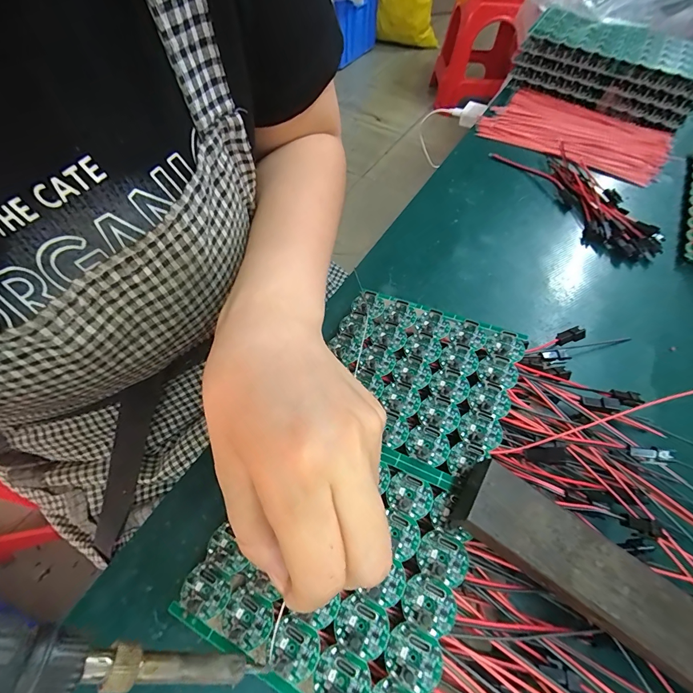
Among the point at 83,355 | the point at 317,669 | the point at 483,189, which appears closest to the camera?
the point at 317,669

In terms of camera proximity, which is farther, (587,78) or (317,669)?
(587,78)

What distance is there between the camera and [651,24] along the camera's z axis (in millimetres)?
439

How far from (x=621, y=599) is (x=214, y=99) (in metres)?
0.279

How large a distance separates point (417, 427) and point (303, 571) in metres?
0.100

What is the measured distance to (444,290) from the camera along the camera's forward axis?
28.1 centimetres

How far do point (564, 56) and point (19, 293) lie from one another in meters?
0.549

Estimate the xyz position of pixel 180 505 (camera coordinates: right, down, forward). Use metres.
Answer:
(-0.090, 0.086, 0.195)

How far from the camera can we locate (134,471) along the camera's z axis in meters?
0.295

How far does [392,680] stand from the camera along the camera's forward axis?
0.137 meters

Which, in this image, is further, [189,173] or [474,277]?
[474,277]

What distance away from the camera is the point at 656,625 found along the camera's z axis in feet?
0.471

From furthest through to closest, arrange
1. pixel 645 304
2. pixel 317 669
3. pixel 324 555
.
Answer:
pixel 645 304 → pixel 317 669 → pixel 324 555

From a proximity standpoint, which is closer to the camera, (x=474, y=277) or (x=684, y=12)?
(x=474, y=277)

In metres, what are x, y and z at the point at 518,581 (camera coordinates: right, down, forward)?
(0.077, 0.105, 0.162)

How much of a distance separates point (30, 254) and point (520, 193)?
1.255 feet

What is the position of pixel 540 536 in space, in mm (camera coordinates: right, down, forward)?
(81, 79, 150)

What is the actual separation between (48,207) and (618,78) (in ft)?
1.788

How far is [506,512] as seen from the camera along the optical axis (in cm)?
15.1

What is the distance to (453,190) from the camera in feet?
1.116

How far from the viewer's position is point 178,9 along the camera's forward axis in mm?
143

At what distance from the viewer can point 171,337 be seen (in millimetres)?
199
